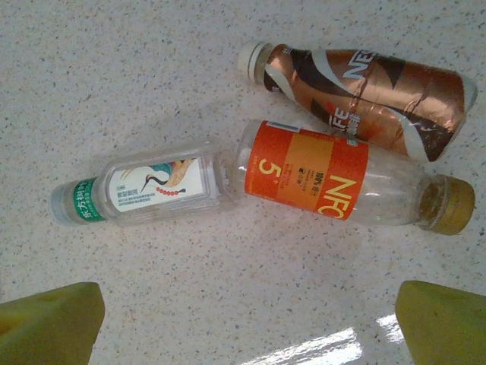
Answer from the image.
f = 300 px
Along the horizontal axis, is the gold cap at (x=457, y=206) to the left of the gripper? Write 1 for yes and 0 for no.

0

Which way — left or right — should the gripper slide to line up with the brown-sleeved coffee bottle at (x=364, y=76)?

Right

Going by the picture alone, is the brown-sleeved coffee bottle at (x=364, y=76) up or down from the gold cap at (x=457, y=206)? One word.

Up

